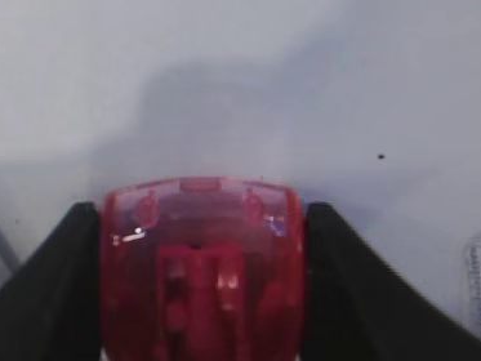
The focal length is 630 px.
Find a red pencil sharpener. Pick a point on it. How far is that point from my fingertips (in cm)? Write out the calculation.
Where the fingertips would meet: pixel (197, 222), depth ≈ 12.1 cm
Red pencil sharpener: pixel (201, 289), depth ≈ 10.5 cm
Ahead = object depth − fingertip depth = 10.5 − 12.1 = -1.6 cm
Right of the fingertips ≈ 0.1 cm
Down from the fingertips ≈ 0.8 cm
Straight-line distance = √(ahead² + right² + down²) = √((-1.6)² + 0.1² + 0.8²) = 1.8 cm
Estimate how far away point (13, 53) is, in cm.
12.4
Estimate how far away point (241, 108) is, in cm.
12.4
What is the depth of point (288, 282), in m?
0.106
